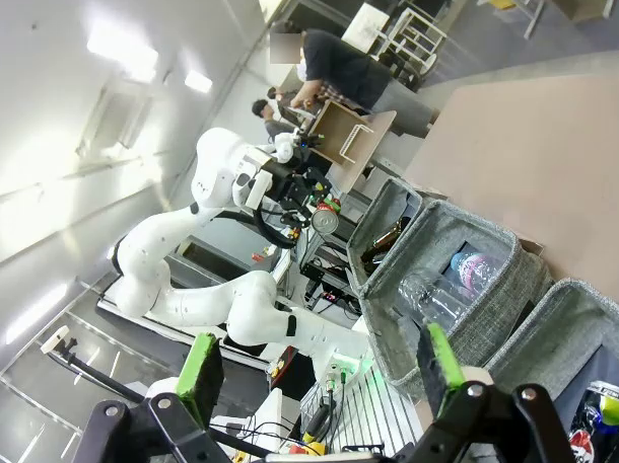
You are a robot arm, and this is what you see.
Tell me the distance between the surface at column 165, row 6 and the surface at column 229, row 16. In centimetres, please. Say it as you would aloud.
one hundred forty-three centimetres

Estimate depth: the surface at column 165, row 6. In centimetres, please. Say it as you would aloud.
two hundred sixty centimetres

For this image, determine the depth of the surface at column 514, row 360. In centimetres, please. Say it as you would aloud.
thirty centimetres

